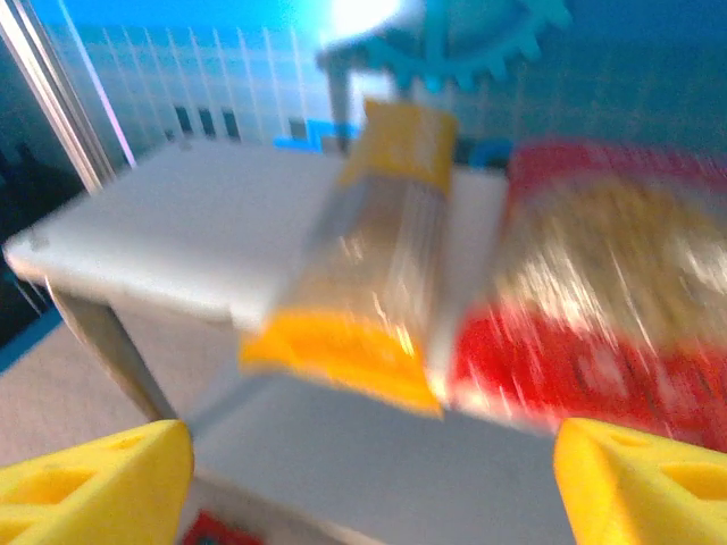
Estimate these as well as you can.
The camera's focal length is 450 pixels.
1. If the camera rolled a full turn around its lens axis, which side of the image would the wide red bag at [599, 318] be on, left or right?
Right
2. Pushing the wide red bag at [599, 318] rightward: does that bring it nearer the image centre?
No
